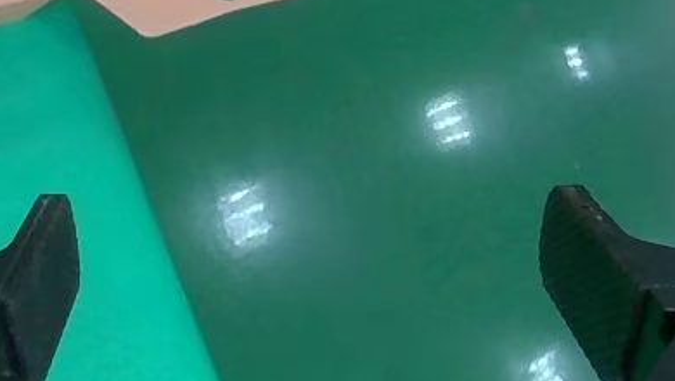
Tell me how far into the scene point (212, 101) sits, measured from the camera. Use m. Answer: 0.483 m from the camera.
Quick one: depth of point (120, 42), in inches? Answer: Maybe 17.3 in.
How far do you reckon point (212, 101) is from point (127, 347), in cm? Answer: ~16.5 cm
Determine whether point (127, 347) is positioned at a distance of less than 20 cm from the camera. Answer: nope
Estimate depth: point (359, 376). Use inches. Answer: 21.4 in.
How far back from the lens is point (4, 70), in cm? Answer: Looks like 38.7 cm.
